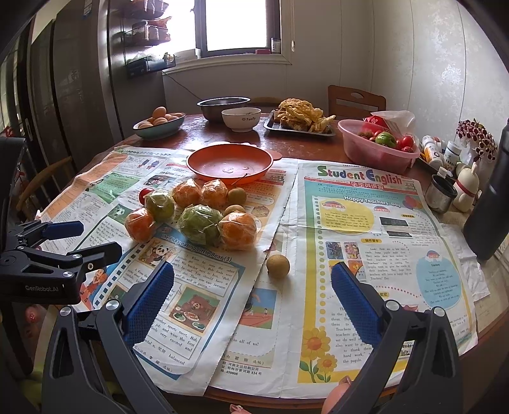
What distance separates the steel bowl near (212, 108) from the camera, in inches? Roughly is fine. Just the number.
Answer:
22
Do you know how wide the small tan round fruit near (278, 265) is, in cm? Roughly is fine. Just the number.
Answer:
2
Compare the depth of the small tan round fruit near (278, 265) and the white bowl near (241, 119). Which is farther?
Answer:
white bowl
